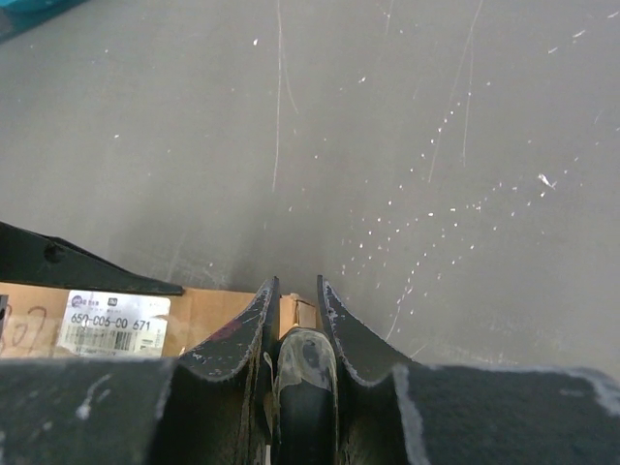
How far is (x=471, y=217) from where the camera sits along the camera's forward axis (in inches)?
10.70

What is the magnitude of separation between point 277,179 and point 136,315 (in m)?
0.149

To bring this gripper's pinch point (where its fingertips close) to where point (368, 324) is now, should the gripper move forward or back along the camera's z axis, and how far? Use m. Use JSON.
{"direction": "forward", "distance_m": 0.121}

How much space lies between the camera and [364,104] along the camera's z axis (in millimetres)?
313

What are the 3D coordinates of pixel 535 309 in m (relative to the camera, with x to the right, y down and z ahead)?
(0.148, 0.049, 0.248)

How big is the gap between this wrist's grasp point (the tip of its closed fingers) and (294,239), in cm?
15.0

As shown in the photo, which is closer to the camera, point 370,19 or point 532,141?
point 532,141

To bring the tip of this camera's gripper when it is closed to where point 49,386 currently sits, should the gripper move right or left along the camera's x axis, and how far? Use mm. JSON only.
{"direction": "left", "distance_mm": 19}

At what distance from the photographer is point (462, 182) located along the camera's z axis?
0.916 ft

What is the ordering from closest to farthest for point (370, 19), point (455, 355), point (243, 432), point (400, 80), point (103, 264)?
point (243, 432) → point (103, 264) → point (455, 355) → point (400, 80) → point (370, 19)

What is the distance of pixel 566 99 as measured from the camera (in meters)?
0.277

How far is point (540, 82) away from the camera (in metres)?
0.285

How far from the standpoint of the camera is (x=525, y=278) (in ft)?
0.833

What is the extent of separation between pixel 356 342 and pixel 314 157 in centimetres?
24.2

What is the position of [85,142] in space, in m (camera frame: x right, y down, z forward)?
(-0.222, -0.092, 0.372)

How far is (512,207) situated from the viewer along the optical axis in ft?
0.876

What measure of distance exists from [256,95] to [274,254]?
148 millimetres

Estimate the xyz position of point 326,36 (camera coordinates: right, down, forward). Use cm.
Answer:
(1.5, -17.9, 33.8)

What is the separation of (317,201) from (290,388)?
218 millimetres

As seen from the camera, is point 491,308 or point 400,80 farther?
point 400,80

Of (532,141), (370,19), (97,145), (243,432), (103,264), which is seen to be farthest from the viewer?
(97,145)

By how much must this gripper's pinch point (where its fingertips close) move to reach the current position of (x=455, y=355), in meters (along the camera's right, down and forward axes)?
(0.101, 0.059, 0.103)

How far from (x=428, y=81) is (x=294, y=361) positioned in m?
0.279

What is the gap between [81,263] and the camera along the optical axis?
0.571ft

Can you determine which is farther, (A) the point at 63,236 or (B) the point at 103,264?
(A) the point at 63,236

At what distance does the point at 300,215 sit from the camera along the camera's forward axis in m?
0.302
